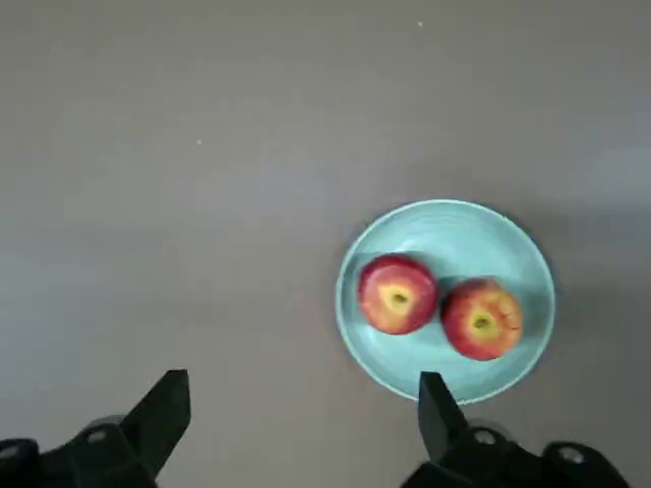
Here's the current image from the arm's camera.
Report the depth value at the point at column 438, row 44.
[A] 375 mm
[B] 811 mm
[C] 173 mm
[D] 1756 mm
A
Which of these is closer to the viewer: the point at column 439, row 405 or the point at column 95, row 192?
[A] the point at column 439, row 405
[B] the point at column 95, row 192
A
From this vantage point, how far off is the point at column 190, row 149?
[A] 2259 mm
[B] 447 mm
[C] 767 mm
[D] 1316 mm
B
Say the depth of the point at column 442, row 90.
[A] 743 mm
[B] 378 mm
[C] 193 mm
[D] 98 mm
B
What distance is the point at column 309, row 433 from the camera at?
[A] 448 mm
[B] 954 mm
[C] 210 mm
A
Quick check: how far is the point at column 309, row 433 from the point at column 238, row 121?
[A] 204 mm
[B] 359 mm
B
